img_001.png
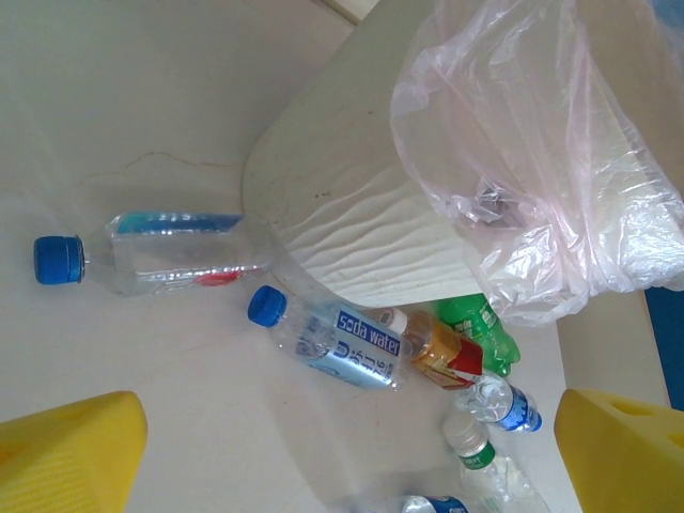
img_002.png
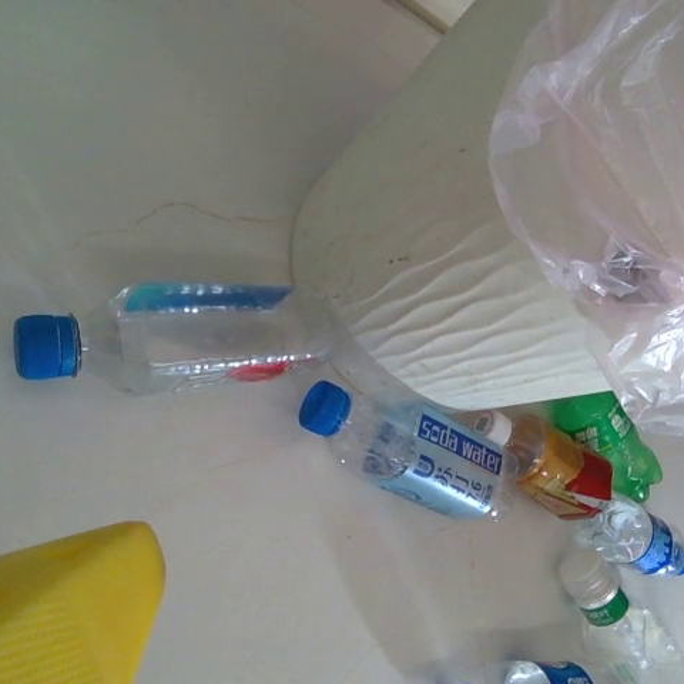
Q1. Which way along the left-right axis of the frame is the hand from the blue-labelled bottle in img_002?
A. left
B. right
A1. B

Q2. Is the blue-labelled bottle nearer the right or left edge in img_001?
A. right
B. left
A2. B

